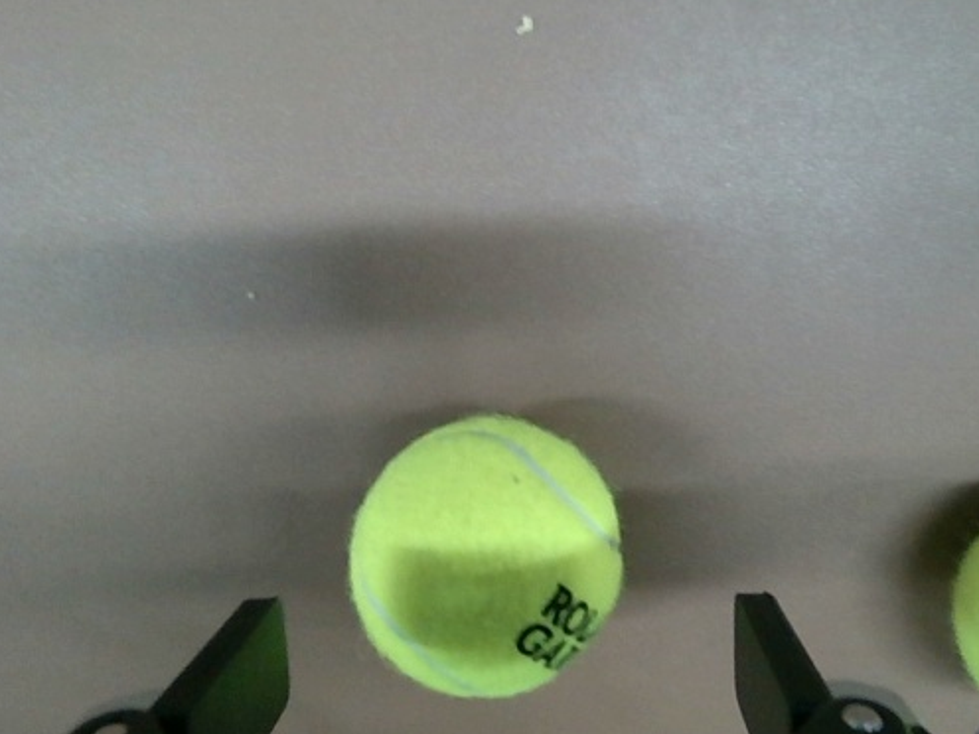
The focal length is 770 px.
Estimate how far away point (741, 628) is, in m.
0.142
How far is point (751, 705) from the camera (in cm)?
13.6
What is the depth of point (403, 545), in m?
0.168
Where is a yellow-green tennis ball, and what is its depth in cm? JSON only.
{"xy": [484, 537], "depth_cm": 16.5}
